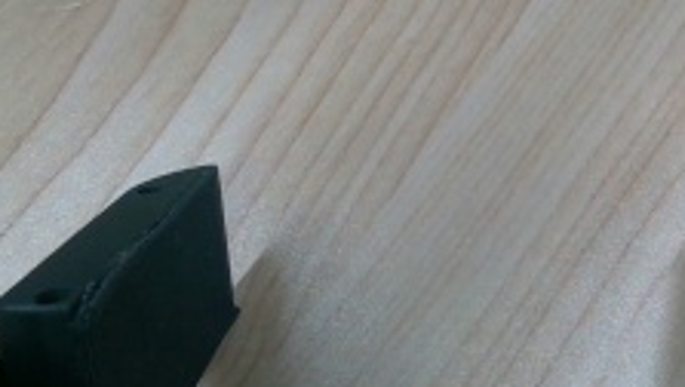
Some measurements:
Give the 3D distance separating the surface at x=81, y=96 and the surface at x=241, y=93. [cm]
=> 2.9
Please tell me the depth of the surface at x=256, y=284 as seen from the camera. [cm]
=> 10.8
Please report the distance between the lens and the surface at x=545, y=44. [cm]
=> 12.1
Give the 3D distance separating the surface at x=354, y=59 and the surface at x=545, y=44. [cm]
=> 3.6
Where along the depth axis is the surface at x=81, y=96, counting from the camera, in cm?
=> 12.7
